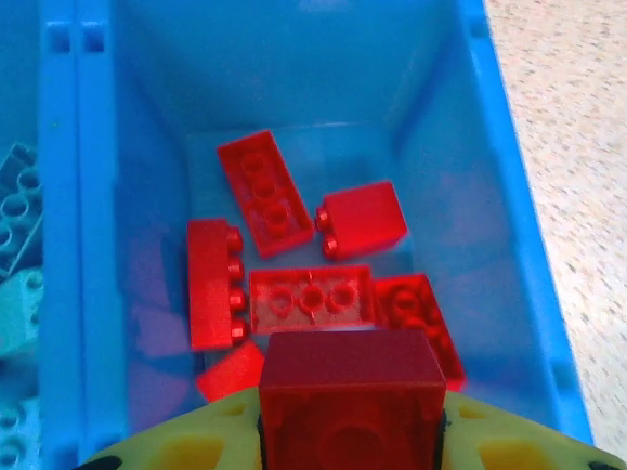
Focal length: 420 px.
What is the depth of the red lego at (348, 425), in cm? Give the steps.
Physical size ≈ 3.1 cm
Opposite edges: (262, 425), (442, 425)
Size in the image = 442 − 262 = 180 px
Distance from the camera = focal length × physical size / size in the image = 420 × 3.1 / 180 = 7.2 cm
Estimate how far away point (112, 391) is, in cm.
12.0
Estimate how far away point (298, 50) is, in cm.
19.6
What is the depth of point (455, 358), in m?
0.203
